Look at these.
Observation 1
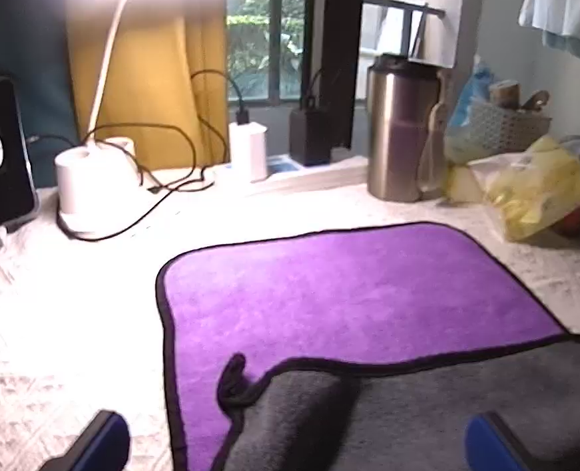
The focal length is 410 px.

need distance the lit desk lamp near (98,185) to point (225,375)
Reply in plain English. The distance of the lit desk lamp near (98,185) from point (225,375) is about 27.6 cm.
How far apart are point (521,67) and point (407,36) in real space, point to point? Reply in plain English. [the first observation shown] Measured in 3D, the distance from point (521,67) to point (407,36) is 74.3 cm.
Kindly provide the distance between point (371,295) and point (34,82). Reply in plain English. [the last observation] The straight-line distance between point (371,295) and point (34,82) is 43.8 cm.
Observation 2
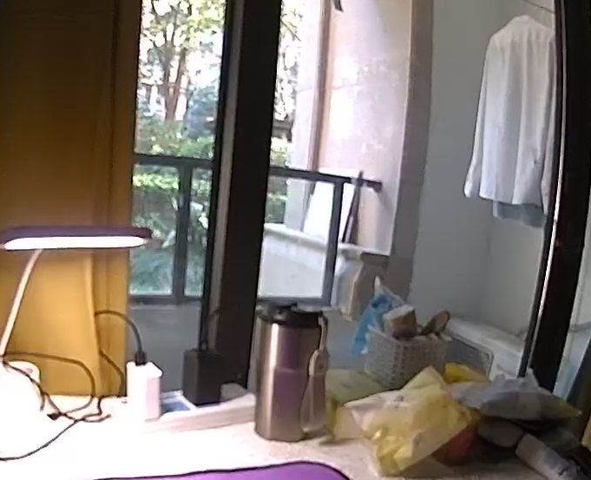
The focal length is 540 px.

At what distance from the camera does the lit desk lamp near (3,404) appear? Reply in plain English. The camera sees the lit desk lamp near (3,404) at a depth of 50.4 cm.
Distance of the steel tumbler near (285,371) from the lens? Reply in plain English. In this image, the depth of the steel tumbler near (285,371) is roughly 60.2 cm.
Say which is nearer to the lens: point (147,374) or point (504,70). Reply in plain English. Of point (147,374) and point (504,70), the camera is closer to point (147,374).
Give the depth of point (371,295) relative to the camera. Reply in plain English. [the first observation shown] Point (371,295) has a depth from the camera of 30.0 cm.
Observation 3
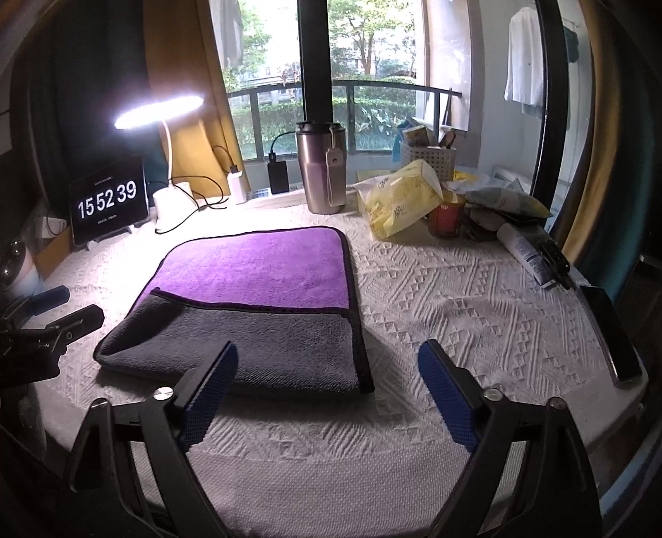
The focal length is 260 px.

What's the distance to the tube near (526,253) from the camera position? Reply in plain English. In camera coordinates, the tube near (526,253) has a depth of 27.9 cm.
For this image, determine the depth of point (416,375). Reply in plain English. Point (416,375) appears at a camera distance of 19.3 cm.
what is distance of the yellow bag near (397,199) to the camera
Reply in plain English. The distance between the camera and the yellow bag near (397,199) comes out to 32.0 cm.
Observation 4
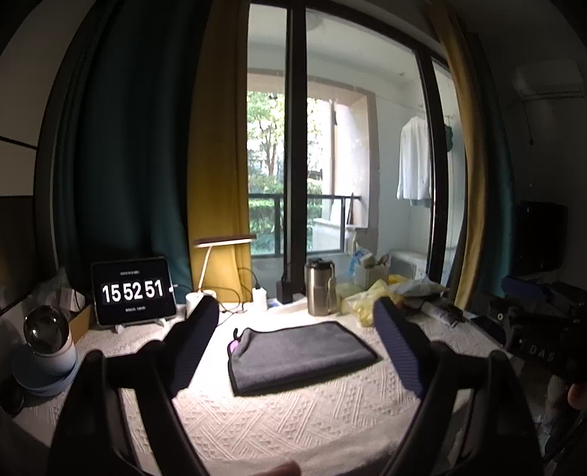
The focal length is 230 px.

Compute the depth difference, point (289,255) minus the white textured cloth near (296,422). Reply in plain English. The distance from the camera to point (289,255) exceeds that to the white textured cloth near (296,422) by 56.6 cm.
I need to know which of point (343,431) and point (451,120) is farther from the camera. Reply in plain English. As for point (343,431) and point (451,120), the farther away is point (451,120).
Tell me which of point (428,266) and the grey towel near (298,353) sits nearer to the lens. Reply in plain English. Looking at point (428,266) and the grey towel near (298,353), the camera sits closer to the grey towel near (298,353).
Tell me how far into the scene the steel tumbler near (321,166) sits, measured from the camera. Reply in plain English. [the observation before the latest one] The depth at the steel tumbler near (321,166) is 39.7 cm.
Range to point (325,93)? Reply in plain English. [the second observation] The camera sees point (325,93) at a depth of 262.0 cm.
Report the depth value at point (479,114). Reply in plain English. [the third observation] The camera is separated from point (479,114) by 156.4 cm.
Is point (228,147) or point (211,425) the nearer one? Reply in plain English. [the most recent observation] Of point (228,147) and point (211,425), the lower depth value goes to point (211,425).
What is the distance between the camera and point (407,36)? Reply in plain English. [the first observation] From the lens, point (407,36) is about 211.0 cm away.
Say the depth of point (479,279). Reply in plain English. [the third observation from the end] The distance from the camera to point (479,279) is 276.9 cm.
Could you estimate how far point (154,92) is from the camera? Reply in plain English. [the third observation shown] The distance from the camera to point (154,92) is 34.7 cm.
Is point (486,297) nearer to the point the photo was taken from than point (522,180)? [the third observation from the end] no
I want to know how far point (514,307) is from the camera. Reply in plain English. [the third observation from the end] The estimated depth of point (514,307) from the camera is 254.2 cm.
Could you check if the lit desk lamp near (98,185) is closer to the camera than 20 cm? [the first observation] no
